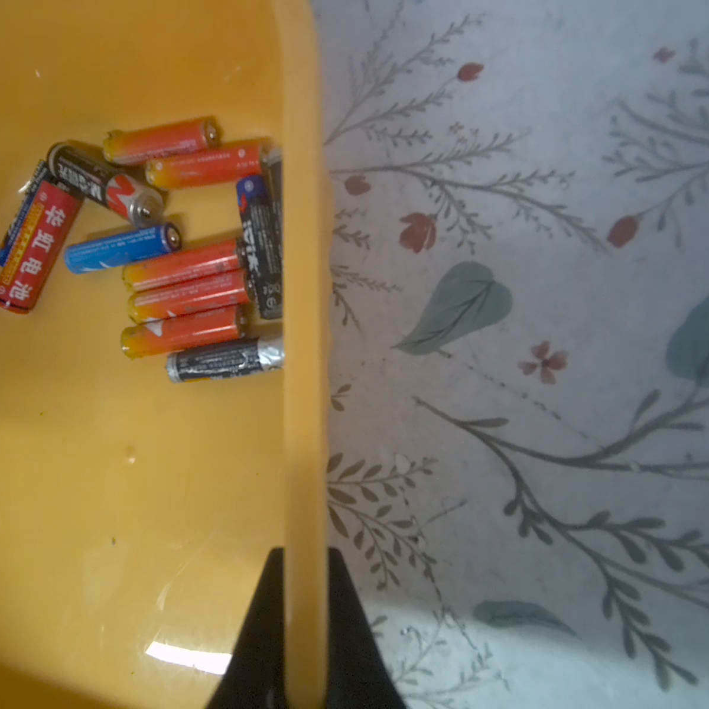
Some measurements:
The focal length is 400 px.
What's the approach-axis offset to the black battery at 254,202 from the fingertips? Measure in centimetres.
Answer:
7.2 cm or so.
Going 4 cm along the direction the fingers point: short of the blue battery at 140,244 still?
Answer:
Yes.
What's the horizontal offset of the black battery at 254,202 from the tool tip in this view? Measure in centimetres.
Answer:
For the black battery at 254,202: 1.7 cm to the left.
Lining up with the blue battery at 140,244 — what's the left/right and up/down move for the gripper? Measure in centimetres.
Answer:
Adjust 5.9 cm to the left and 5.5 cm up.
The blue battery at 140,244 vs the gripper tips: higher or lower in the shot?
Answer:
The blue battery at 140,244 is higher in the shot.
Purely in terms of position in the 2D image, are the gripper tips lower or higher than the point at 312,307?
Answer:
The gripper tips are lower in the 2D image.
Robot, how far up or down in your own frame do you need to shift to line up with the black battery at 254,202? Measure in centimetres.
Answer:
A correction of 6.9 cm up.
